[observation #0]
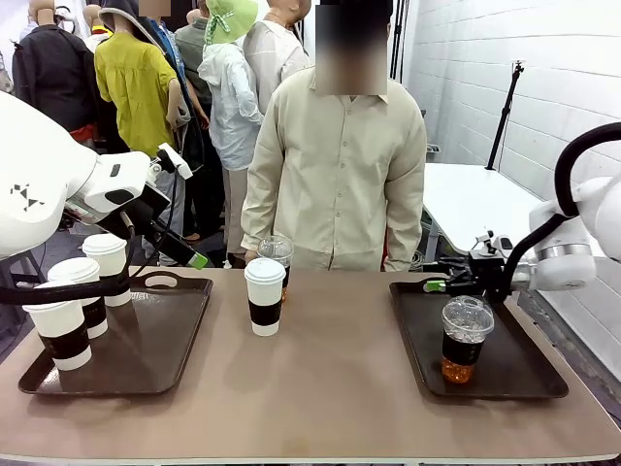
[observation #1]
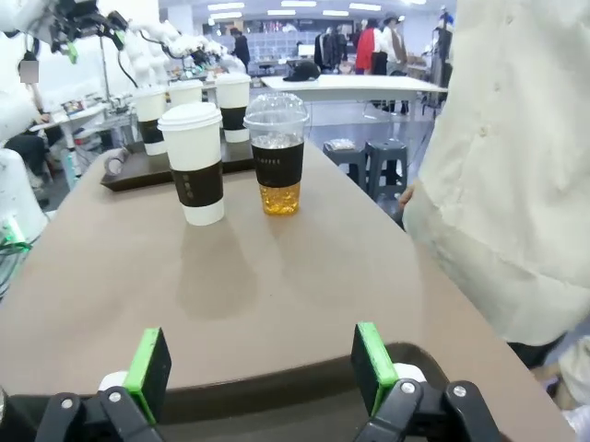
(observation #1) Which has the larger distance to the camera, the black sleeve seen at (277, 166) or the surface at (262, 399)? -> black sleeve seen at (277, 166)
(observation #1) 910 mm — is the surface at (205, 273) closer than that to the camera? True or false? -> true
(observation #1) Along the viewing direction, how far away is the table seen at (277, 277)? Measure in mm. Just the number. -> 383
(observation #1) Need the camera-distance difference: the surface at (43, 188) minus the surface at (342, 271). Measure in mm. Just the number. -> 2192
